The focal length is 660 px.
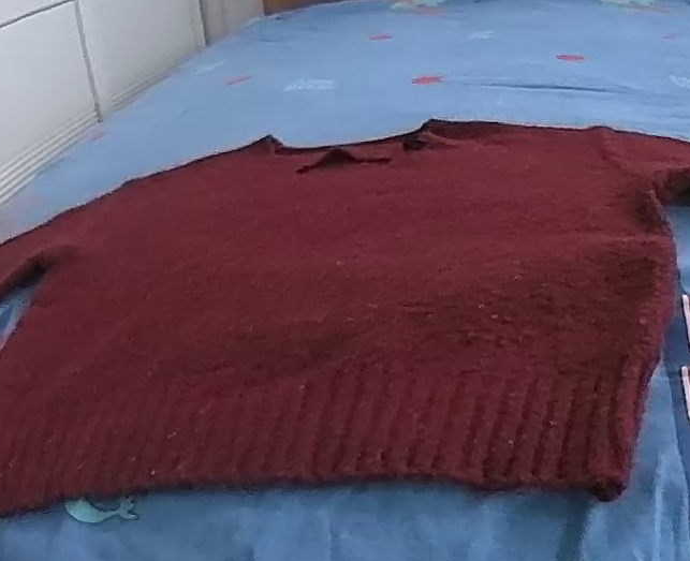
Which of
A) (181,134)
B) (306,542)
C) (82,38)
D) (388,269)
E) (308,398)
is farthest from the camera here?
(82,38)

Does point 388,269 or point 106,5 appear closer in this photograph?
point 388,269

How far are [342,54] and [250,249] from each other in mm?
747

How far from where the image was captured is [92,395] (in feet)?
1.232

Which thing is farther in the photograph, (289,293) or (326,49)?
(326,49)

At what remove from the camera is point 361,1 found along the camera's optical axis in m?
1.805

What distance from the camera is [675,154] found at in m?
0.507

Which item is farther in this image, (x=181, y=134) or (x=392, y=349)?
(x=181, y=134)

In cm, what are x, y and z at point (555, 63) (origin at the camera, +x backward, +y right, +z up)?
(-89.8, 28.7, 32.4)

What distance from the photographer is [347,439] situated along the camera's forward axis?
0.988 ft

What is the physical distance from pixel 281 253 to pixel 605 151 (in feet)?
0.906

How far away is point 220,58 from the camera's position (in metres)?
1.337

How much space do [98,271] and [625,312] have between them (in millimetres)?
392

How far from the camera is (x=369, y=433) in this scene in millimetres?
300

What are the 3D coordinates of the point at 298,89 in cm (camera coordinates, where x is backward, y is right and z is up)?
(-93.5, -7.6, 27.5)

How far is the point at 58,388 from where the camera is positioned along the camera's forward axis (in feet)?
1.276

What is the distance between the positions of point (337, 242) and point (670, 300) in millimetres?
230

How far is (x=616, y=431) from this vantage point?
0.260 metres

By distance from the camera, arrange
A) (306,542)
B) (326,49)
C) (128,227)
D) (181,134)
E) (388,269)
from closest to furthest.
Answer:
(306,542), (388,269), (128,227), (181,134), (326,49)

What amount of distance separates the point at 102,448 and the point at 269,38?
4.181ft

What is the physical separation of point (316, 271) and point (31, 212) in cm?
47.2

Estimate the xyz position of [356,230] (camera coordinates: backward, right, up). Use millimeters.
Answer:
(-470, 8, 35)

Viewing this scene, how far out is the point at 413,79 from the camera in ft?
2.886
